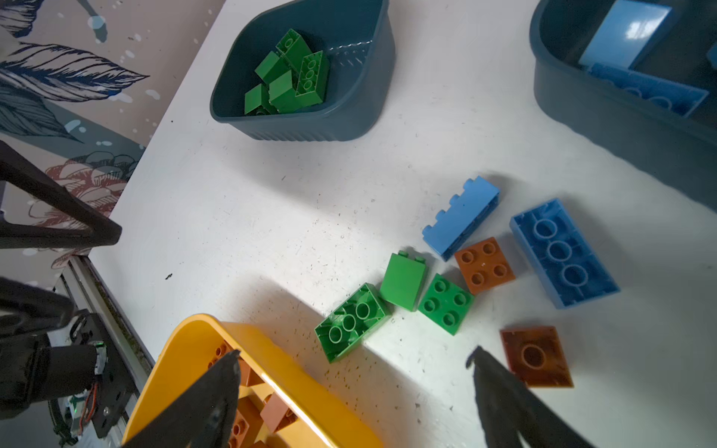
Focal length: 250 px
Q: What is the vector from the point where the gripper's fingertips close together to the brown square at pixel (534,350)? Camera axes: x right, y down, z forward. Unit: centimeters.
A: (11.5, 2.9, 6.8)
